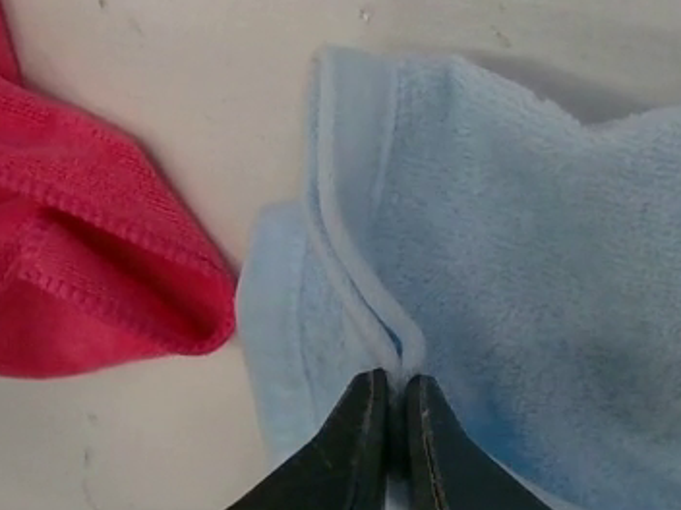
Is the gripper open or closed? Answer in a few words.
Closed, pinching the fabric.

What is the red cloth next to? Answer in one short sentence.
The red cloth is next to a light blue cloth, on a pale surface.

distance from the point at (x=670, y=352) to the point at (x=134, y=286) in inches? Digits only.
5.9

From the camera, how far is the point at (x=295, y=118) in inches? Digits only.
8.0

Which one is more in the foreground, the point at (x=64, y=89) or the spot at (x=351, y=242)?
spot at (x=351, y=242)

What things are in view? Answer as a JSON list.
["light blue cloth", "red cloth", "black gripper", "pale surface"]

